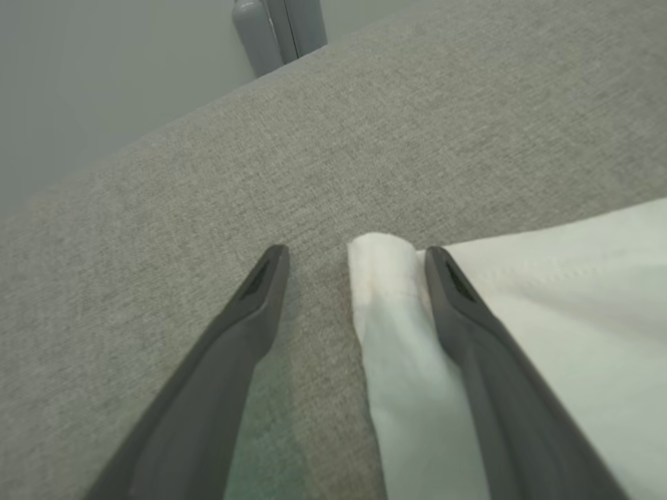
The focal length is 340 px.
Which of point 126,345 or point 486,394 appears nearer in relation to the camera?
point 486,394

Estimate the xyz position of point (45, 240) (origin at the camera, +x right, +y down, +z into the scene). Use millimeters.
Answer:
(-116, -4, 137)

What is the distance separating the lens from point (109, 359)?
0.108 m

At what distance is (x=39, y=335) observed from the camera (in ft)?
0.381

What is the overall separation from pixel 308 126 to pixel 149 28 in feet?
1.048

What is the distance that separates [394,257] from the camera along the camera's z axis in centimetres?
10.3

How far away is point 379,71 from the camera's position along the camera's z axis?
149 millimetres

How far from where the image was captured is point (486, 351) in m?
0.071

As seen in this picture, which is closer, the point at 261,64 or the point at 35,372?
the point at 35,372

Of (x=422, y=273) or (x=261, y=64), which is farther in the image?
(x=261, y=64)

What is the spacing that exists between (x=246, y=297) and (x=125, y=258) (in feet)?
0.221

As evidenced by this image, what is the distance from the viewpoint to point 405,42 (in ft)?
0.509

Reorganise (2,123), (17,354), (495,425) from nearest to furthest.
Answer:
(495,425)
(17,354)
(2,123)

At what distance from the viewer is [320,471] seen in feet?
0.288

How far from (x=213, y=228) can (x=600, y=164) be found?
0.453 ft

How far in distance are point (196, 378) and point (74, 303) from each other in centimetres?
8.3

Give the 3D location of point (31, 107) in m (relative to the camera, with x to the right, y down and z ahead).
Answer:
(-0.316, -0.149, 0.347)

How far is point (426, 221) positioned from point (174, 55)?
15.48 inches

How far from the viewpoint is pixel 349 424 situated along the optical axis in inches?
3.58

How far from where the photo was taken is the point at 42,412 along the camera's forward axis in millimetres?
104

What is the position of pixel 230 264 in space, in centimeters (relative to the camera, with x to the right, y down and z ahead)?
(-3.5, 0.5, 11.6)

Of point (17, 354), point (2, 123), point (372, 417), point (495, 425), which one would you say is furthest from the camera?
point (2, 123)

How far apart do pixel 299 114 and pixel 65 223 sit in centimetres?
10.7
